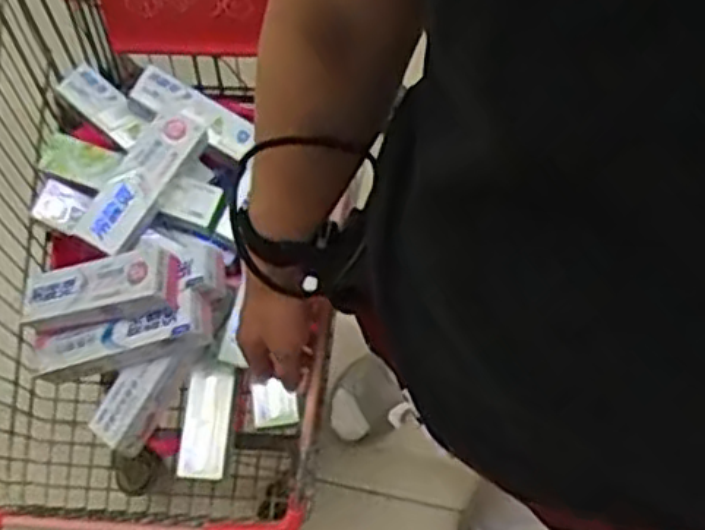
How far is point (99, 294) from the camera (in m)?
1.002
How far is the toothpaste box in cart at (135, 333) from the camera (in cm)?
104.6
